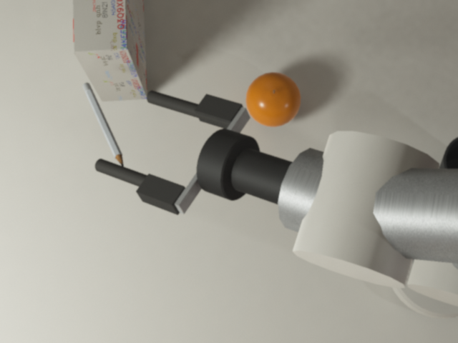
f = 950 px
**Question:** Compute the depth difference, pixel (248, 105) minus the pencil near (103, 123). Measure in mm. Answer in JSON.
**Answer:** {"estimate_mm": 177}

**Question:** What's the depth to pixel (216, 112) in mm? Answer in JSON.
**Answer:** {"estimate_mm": 981}

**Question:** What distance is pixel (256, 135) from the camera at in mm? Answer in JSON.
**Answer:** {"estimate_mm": 1246}

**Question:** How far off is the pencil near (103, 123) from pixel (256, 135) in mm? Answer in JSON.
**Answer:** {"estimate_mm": 276}

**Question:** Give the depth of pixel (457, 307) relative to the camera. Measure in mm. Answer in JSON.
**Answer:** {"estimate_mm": 1163}

